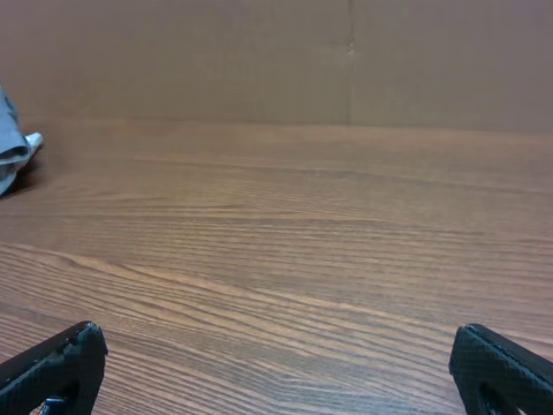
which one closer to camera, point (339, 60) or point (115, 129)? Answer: point (339, 60)
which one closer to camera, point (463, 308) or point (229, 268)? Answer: point (463, 308)
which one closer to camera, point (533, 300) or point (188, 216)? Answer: point (533, 300)
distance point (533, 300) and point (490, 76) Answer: approximately 0.341 m
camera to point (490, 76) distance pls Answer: approximately 0.507 m
